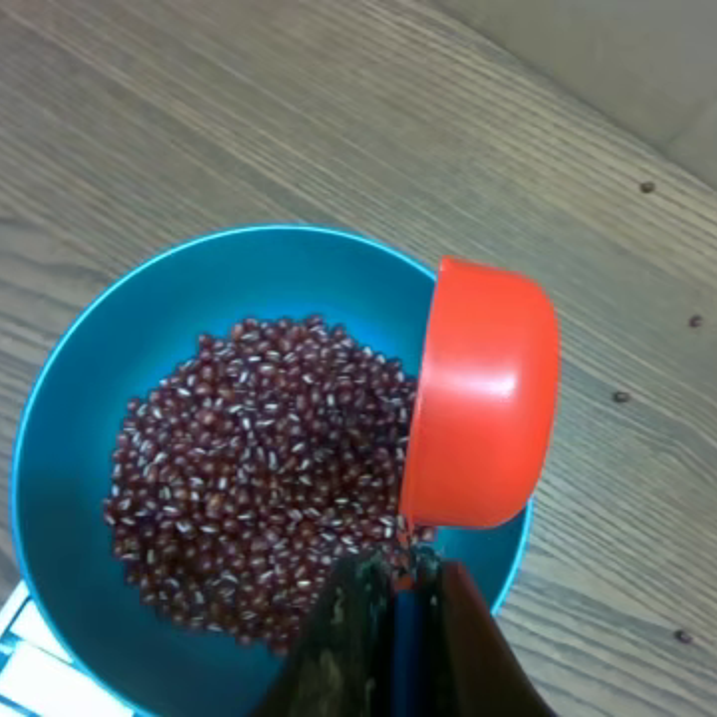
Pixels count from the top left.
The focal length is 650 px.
[request] What width must the gripper clear to close on the orange scoop? Use a full sentence.
[reply] The orange scoop has a width of 28 mm.
[request] Figure out the length of the orange scoop. Use a full sentence.
[reply] The length of the orange scoop is about 55 mm.
[request] Checking: how far is the white scale from my camera right now? Use a full sentence.
[reply] The white scale has a depth from the camera of 250 mm.
[request] Find the depth of the orange scoop. Use a full sentence.
[reply] From where the picture was taken, the orange scoop is about 129 mm away.
